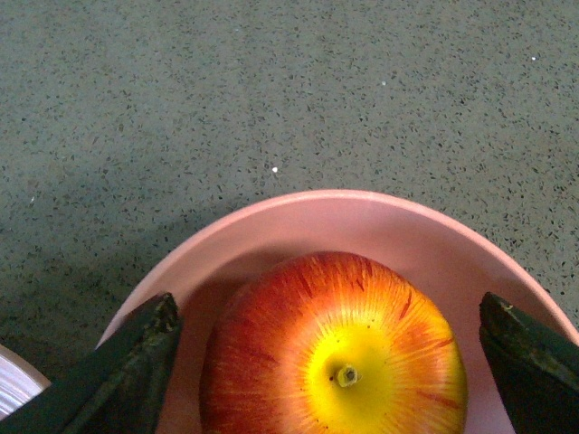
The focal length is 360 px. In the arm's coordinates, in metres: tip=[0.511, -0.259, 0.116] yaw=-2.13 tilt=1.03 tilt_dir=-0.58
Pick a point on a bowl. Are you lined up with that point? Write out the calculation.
Bowl: pixel (363, 221)
Spot straight below the gripper: (321, 297)
Gap right in the image ≈ 0.015 m
Gap up in the image ≈ 0.026 m
Image right, in the arm's axes = (cos(yaw), sin(yaw)) = (cos(-2.13), sin(-2.13)) = (-0.531, -0.848)
Image up, in the arm's axes = (-sin(yaw), cos(yaw)) = (0.848, -0.531)
Move = gap right * image right + gap up * image up = 0.015 * (-0.531, -0.848) + 0.026 * (0.848, -0.531) = (0.014, -0.027) m
Target = tip + move = (0.511, -0.259) + (0.014, -0.027) = (0.525, -0.286) m
Distance to move = sqrt(0.014^2 + (-0.027)^2) = 0.030 m
Lined up (within 0.02 m)? 0.030 >= 0.02, so no
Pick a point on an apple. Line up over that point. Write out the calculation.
Apple: pixel (334, 349)
Spot straight below the gripper: (321, 297)
Gap right in the image ≈ 0.001 m
Gap up in the image ≈ -0.016 m
Image right, in the arm's axes = (cos(yaw), sin(yaw)) = (cos(-2.13), sin(-2.13)) = (-0.531, -0.848)
Image up, in the arm's axes = (-sin(yaw), cos(yaw)) = (0.848, -0.531)
Move = gap right * image right + gap up * image up = 0.001 * (-0.531, -0.848) + (-0.016) * (0.848, -0.531) = (-0.014, 0.008) m
Target = tip + move = (0.511, -0.259) + (-0.014, 0.008) = (0.497, -0.251) m
Distance to move = sqrt((-0.014)^2 + 0.008^2) = 0.016 m
Lined up before the move (within 0.02 m)? 0.016 < 0.02, so yes
